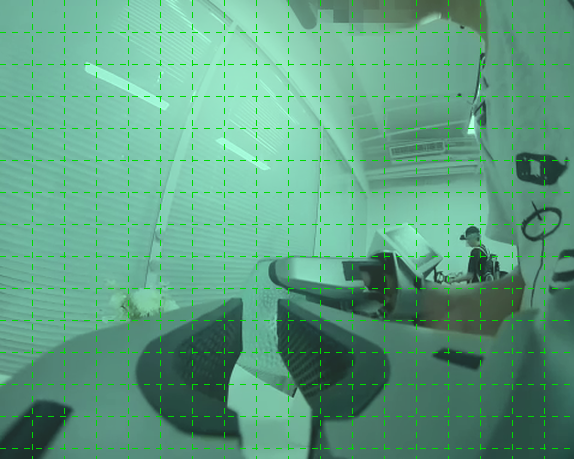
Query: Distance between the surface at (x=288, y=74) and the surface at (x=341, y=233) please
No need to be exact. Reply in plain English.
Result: About 155 centimeters, straight-line.
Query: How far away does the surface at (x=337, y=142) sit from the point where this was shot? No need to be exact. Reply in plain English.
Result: Depth: 186 centimeters.
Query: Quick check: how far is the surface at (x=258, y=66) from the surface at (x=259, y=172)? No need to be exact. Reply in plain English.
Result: approx 70 centimeters
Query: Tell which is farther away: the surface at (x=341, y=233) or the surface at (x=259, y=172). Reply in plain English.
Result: The surface at (x=341, y=233) is further.
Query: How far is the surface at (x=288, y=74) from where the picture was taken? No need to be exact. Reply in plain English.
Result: It's 106 centimeters away.
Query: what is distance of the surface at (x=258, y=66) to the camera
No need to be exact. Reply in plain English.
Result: Maybe 85 centimeters.
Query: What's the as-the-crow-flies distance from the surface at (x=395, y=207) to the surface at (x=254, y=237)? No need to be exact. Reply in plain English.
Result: About 330 centimeters apart.
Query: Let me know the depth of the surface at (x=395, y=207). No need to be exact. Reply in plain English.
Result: It's 326 centimeters away.
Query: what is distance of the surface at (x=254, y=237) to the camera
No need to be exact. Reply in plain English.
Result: The surface at (x=254, y=237) sits about 86 centimeters away.
